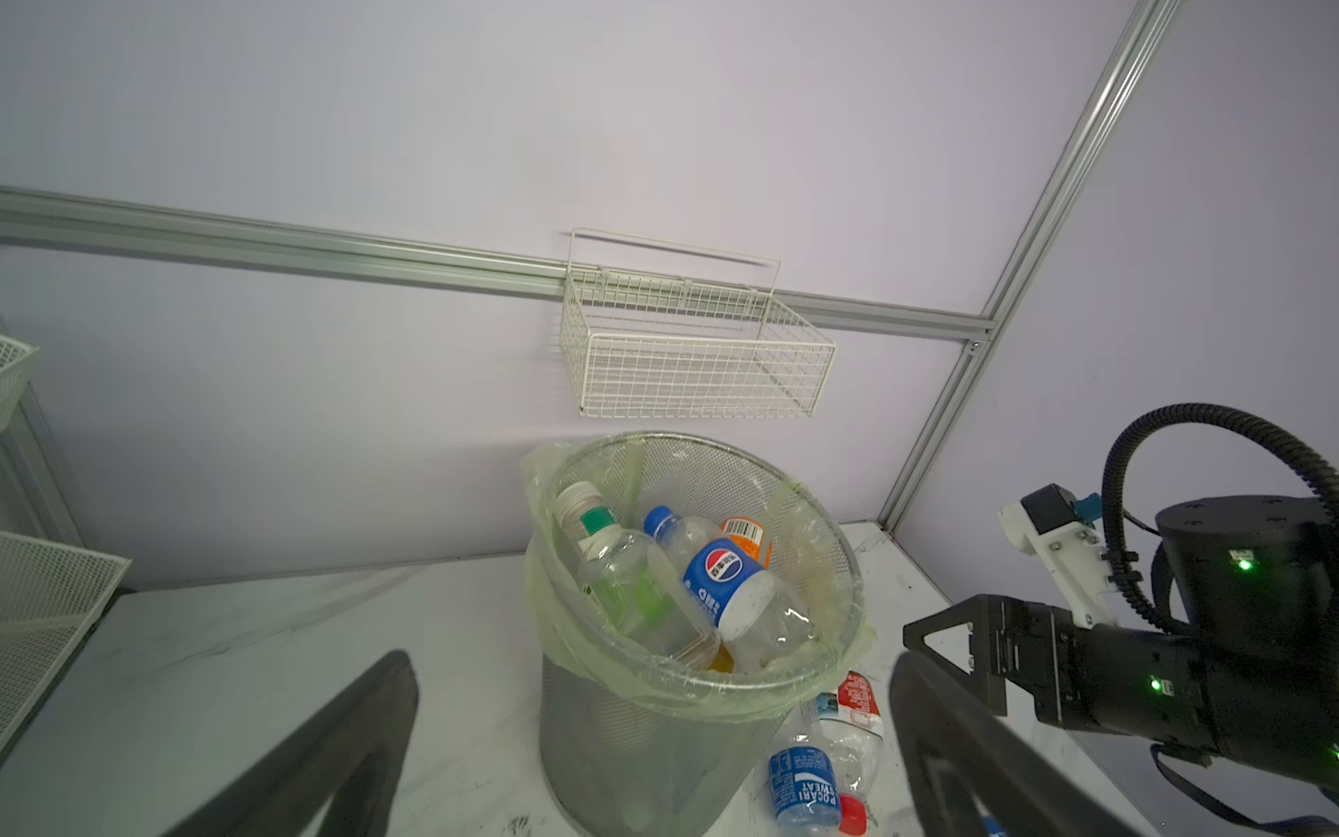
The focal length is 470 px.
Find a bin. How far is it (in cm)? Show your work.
Location: (657, 734)
Edge pixels: (541, 644), (865, 618)
Size in the image = √((865 - 541)² + (644 - 618)²) = 325 px
Actual size ≈ 23.5 cm
Distance from the camera = focal length × actual size / size in the image = 470 × 23.5 / 325 = 34.0 cm
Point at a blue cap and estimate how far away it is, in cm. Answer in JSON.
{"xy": [662, 513], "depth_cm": 40.9}
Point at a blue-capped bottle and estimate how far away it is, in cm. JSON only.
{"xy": [750, 602], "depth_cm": 32.9}
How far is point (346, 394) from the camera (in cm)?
52.8
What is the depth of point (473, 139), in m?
0.445
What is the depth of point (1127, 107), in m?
0.621
